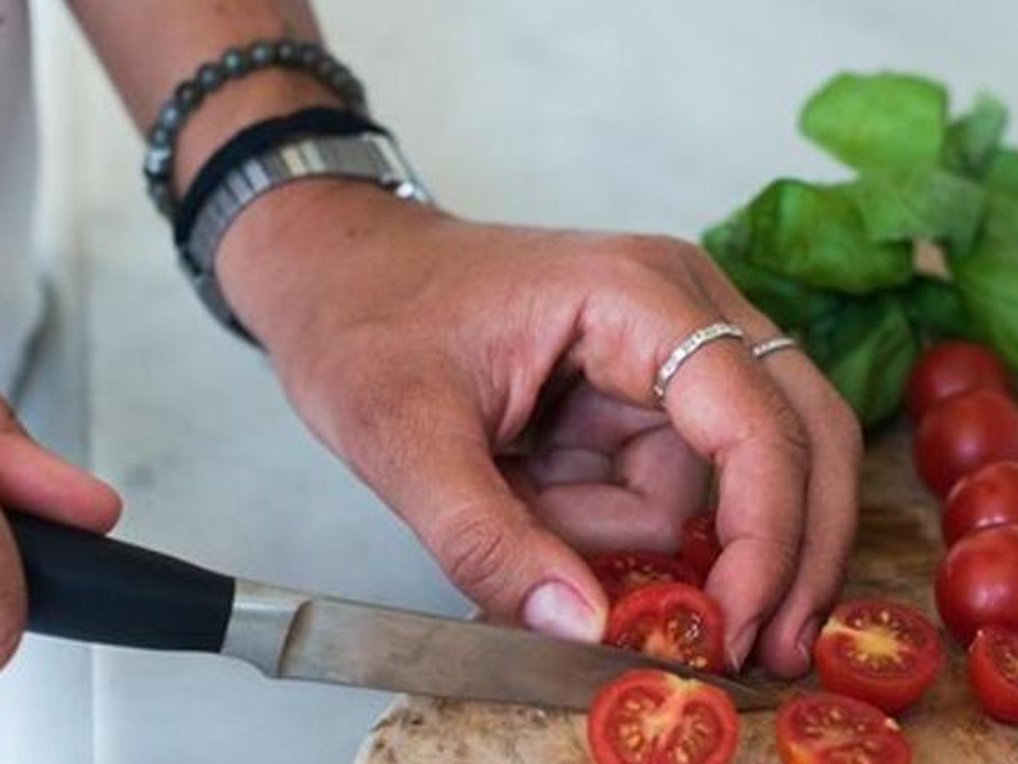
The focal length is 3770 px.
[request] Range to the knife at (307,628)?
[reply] Depth: 28.5 in.
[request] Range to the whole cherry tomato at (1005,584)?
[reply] Depth: 30.4 in.
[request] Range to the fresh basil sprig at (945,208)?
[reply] Depth: 33.7 in.
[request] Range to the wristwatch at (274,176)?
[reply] Depth: 33.2 in.
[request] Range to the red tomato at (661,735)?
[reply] Depth: 28.6 in.
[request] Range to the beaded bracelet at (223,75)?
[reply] Depth: 34.2 in.
